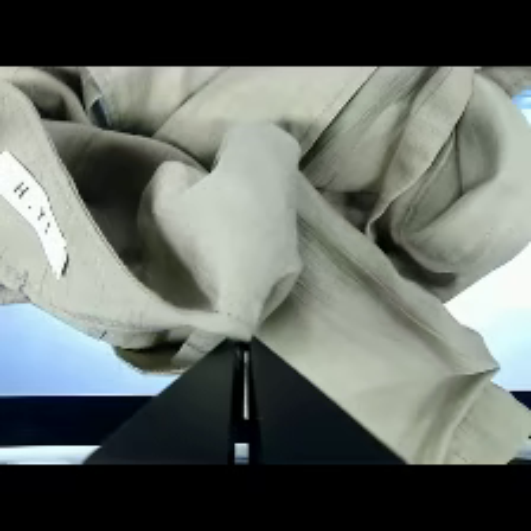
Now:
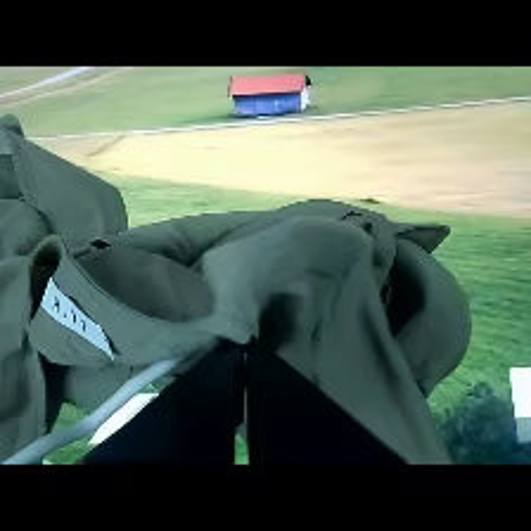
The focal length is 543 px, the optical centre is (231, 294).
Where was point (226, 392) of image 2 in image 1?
on the gripper
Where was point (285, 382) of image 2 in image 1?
on the gripper
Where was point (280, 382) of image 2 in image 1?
on the gripper
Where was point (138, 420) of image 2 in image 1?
on the gripper
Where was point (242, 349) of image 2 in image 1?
on the gripper
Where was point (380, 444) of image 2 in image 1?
on the gripper
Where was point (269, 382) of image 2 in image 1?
on the gripper
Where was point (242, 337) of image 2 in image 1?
moved
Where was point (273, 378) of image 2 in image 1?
on the gripper
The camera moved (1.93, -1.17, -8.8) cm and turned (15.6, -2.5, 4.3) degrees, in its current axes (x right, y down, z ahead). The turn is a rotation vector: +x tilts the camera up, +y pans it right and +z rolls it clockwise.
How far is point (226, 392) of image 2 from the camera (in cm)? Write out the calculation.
Match in image 1: it moves with the camera, so can't triangulate
Estimated depth ~ 12.5 cm
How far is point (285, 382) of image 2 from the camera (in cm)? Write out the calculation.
Match in image 1: it moves with the camera, so can't triangulate
Estimated depth ~ 12.8 cm
